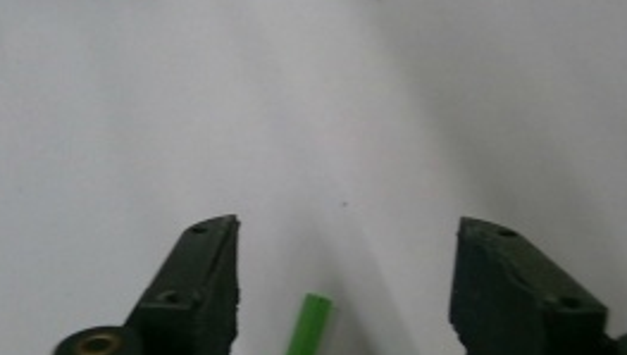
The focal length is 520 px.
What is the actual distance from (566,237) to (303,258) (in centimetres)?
6.9

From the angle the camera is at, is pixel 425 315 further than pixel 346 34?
No

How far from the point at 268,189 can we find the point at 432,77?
0.060 metres

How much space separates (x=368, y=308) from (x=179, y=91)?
0.089 m

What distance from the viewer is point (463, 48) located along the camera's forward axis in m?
0.164

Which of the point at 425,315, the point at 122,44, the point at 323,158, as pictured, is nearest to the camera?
the point at 425,315

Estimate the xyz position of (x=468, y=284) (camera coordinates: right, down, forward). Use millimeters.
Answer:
(27, 19, 91)

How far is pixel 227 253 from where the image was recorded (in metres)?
0.091

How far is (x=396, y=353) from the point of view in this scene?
5.03 inches

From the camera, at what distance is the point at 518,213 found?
14.1 cm

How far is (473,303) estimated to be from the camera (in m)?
0.089

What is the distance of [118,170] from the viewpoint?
155mm

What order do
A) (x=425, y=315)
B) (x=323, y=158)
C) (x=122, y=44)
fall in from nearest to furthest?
(x=425, y=315)
(x=323, y=158)
(x=122, y=44)

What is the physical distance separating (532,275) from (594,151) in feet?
0.286

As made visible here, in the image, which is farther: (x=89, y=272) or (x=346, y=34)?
(x=346, y=34)

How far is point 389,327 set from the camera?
130mm

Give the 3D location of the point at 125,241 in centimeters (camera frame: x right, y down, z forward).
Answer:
(-5.4, 1.9, 14.5)

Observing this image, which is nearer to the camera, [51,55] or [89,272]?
[89,272]

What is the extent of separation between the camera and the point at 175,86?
166 millimetres

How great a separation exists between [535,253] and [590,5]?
0.385ft

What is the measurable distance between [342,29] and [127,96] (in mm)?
72

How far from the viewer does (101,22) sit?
7.05 inches

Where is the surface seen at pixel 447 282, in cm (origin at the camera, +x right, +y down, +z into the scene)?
(3.5, 2.7, 13.4)
